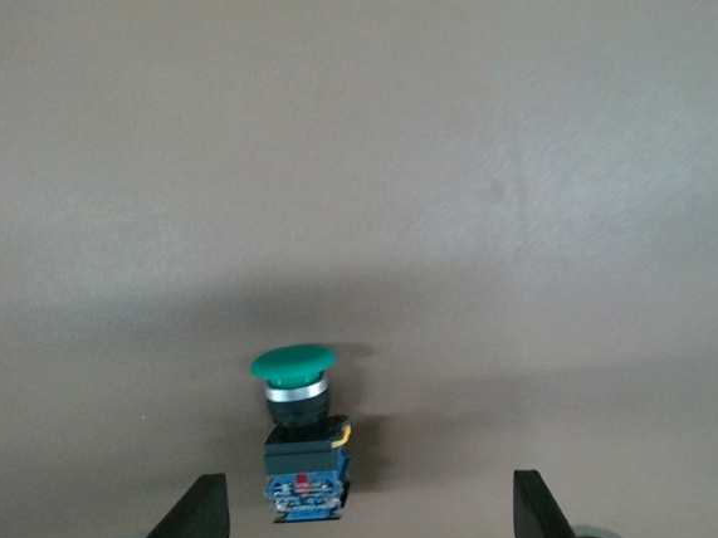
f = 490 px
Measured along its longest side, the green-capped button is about 3.7 centimetres.
